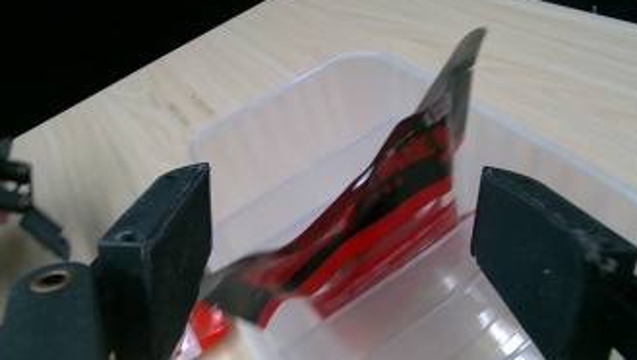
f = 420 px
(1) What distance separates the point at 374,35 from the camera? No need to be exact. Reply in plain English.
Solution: The camera is 43 cm from the point at 374,35.
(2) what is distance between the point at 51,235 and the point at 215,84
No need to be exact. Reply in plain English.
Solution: ~23 cm
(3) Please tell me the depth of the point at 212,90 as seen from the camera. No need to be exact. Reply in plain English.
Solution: 43 cm or so.
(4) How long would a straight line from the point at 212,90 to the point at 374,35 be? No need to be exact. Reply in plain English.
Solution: Somewhere around 18 cm.
